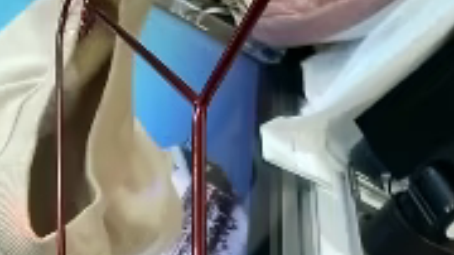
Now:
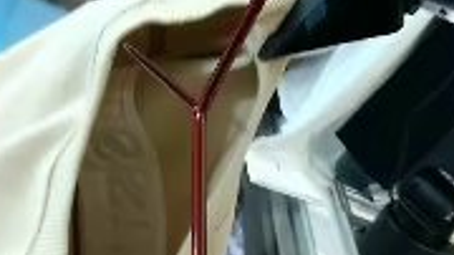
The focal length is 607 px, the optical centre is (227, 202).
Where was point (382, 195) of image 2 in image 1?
[393, 185]
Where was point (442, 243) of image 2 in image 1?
[441, 236]
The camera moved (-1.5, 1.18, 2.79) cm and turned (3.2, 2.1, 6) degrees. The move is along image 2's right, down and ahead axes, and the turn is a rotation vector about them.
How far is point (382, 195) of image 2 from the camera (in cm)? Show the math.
Same point in image 1: (393, 185)
Lens distortion: small
Without the rotation = (393, 185) rotated by (-3.2, -2.1, -6) degrees = (368, 203)
Disparity in x = 368 - 382 = -14 px
Pixels from centre = 368 - 227 = 141 px
Depth = (focal length * move right - pixels from centre * move ahead) / disparity = (607 * (-1.5) - 141 * 2.79) / (-14) = (-910.5 - 393.39) / (-14) = -1303.89 / (-14) = 93.1 cm
